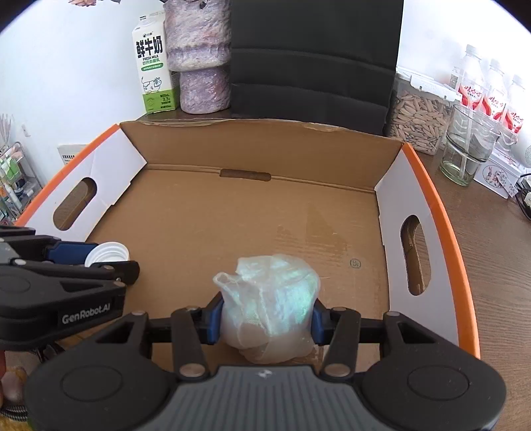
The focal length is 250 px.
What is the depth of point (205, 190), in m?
0.258
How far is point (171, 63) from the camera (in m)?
0.331
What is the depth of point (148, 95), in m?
0.413
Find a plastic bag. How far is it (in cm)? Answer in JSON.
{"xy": [269, 297], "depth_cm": 11.1}
